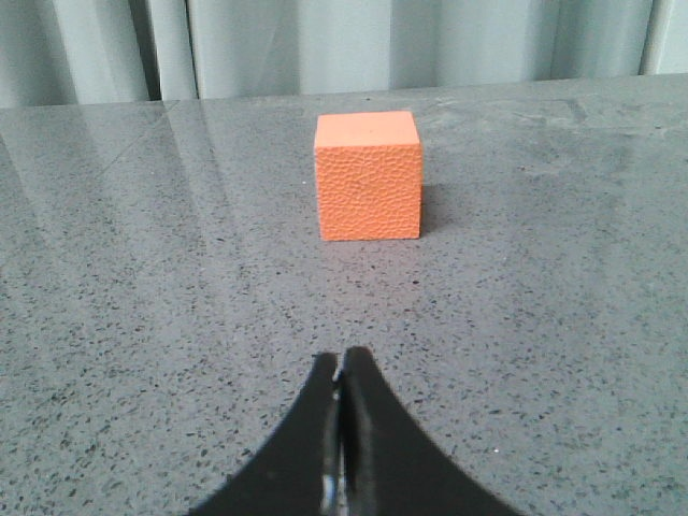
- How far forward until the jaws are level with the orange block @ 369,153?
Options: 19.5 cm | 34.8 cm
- 19.5 cm
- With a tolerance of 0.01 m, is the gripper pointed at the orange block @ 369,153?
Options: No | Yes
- No
